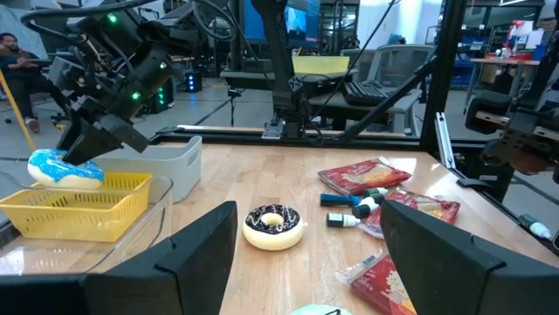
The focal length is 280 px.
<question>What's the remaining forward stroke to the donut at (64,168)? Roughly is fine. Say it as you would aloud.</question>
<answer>Two hundred forty-one millimetres</answer>
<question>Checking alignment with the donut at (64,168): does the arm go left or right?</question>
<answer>Left</answer>
